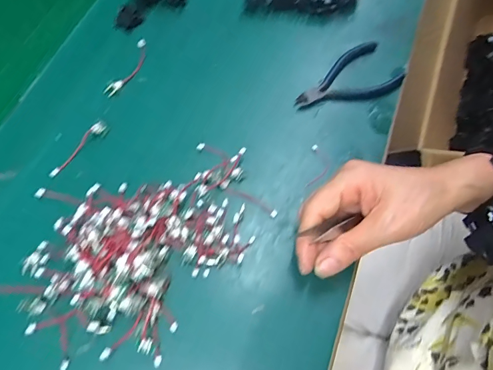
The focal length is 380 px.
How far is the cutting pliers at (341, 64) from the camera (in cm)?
38.9
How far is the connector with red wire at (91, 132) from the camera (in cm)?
34.7
